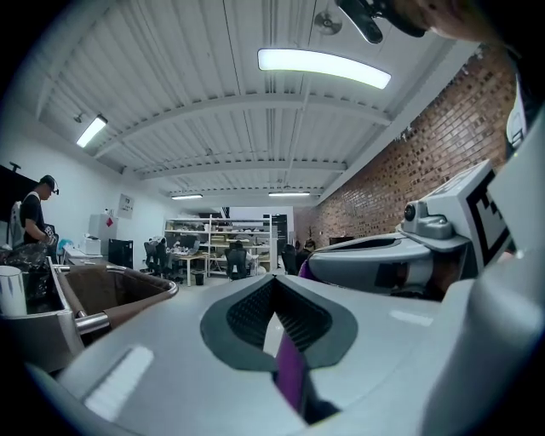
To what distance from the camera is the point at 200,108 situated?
1654 millimetres

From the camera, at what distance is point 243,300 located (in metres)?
0.067

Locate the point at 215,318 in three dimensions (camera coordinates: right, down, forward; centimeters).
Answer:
(-3.0, 5.5, 5.0)

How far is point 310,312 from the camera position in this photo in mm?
64

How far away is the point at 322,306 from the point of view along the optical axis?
0.189 feet

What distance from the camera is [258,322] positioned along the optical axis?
78mm

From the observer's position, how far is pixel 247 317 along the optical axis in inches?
2.71

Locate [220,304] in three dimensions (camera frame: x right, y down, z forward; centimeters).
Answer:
(-3.0, 5.5, 6.0)

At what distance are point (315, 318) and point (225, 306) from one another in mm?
52

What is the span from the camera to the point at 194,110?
5.414 feet

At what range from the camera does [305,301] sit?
0.068m

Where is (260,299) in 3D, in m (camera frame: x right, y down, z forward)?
(-0.010, 0.066, 0.082)

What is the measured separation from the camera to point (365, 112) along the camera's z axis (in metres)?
1.660
